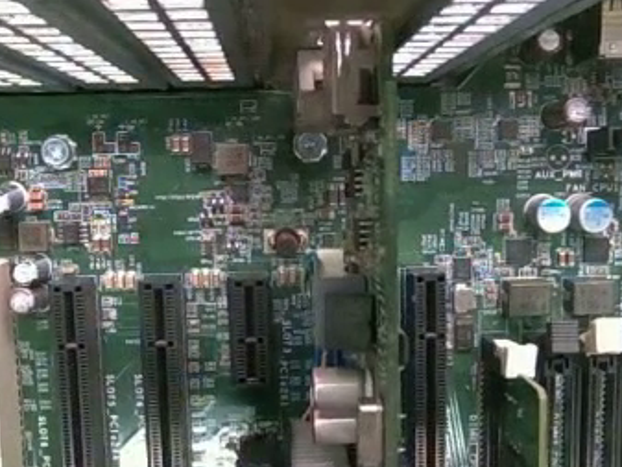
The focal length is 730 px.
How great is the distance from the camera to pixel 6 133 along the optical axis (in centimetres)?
16.8

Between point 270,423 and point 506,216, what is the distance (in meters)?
0.076

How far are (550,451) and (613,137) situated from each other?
0.253 feet

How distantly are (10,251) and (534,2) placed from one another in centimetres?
13.1

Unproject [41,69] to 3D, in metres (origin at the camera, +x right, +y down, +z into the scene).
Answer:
(-0.049, -0.030, 0.132)

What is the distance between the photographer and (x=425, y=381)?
170mm

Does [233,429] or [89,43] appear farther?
[233,429]

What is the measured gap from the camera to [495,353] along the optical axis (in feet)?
0.550

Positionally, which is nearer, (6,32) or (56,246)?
(6,32)

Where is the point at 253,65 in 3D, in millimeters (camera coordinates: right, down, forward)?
(-11, -31, 136)

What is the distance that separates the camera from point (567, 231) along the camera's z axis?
17.7 cm

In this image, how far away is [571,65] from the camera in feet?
0.569

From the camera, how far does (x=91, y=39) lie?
0.105 meters

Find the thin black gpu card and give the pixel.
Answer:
(342, 349)

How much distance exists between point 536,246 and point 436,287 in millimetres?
29

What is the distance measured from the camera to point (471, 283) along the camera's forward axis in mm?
176

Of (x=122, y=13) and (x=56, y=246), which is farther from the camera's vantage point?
(x=56, y=246)

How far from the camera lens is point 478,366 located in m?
0.178
